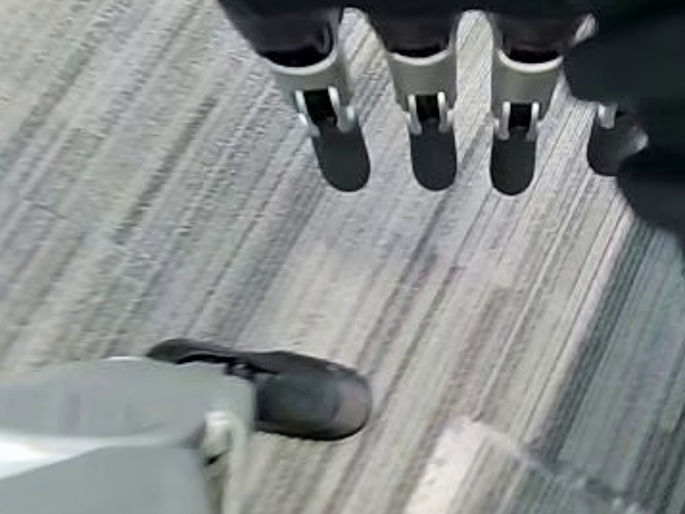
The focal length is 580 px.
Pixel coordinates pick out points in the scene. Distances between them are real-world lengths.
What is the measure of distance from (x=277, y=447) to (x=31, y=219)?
0.27 m

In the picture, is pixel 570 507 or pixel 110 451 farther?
pixel 570 507

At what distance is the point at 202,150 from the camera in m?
0.53

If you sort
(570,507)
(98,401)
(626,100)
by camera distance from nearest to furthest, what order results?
(626,100), (98,401), (570,507)

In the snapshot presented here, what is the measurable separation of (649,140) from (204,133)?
50.6cm

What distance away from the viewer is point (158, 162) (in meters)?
0.53

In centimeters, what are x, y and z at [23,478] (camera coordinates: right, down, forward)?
(-9.0, 6.4, 19.6)

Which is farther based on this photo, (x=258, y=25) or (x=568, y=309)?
(x=568, y=309)

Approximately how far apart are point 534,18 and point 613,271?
475 mm

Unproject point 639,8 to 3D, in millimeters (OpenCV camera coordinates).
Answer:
(30, -25, 53)

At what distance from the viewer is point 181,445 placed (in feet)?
0.78

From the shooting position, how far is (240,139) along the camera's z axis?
1.745 feet

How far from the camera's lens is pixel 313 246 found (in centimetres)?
51.9

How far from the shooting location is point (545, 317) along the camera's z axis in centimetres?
49.9

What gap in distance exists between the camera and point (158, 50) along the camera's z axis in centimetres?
54.4

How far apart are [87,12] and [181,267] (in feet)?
0.78

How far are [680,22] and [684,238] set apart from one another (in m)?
0.02

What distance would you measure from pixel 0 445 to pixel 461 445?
37.1 cm

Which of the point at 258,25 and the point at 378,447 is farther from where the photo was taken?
the point at 378,447

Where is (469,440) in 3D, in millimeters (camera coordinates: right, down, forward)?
(109, 158, 495)

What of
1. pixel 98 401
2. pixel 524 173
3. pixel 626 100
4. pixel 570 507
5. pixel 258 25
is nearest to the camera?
pixel 626 100

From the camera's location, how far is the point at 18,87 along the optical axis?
1.794 feet

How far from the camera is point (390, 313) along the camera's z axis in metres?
0.51
